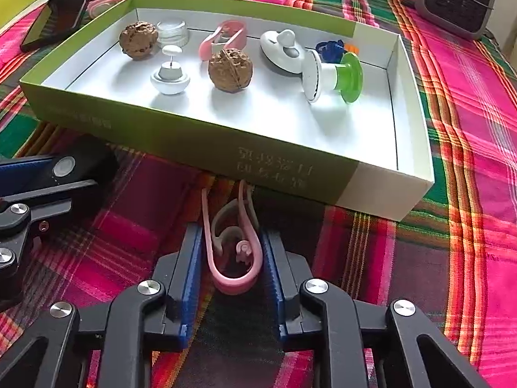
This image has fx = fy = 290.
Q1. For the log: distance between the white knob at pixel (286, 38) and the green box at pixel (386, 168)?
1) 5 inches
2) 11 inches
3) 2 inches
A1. 1) 5 inches

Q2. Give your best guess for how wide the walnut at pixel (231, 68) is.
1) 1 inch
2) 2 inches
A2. 1) 1 inch

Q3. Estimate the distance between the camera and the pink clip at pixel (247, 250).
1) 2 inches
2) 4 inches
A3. 2) 4 inches

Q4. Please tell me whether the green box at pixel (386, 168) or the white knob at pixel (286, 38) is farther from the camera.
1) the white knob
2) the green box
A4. 1) the white knob

